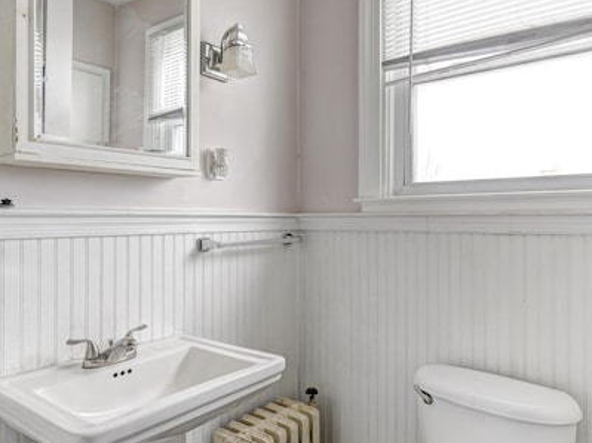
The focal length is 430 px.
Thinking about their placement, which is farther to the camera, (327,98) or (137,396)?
(327,98)

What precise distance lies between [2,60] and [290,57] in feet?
3.78

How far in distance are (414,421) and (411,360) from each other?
21 cm

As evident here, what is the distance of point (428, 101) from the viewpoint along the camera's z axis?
1.65 m

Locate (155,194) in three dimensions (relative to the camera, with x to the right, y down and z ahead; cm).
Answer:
(-45, -9, 141)

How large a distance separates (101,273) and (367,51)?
4.17 ft

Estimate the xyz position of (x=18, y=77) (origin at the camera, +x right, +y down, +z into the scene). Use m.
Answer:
(-0.63, -0.33, 1.00)

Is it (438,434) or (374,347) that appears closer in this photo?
(438,434)

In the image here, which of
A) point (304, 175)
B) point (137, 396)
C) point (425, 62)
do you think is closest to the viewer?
point (137, 396)

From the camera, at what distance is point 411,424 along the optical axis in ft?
5.17

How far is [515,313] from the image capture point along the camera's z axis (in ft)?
4.45

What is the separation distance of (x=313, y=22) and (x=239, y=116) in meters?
0.59

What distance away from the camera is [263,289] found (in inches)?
69.7

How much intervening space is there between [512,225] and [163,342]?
1.16 metres

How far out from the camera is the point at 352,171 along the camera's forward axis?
1.77 m

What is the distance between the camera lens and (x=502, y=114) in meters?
1.47

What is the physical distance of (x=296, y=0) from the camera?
194 centimetres

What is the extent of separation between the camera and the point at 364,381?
1.72 meters

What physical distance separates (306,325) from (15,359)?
110cm

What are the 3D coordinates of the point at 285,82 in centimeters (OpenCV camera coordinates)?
(-4, -61, 188)

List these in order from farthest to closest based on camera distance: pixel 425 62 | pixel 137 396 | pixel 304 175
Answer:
pixel 304 175
pixel 425 62
pixel 137 396

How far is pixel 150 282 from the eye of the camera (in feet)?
4.54

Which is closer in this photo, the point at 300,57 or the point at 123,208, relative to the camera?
the point at 123,208
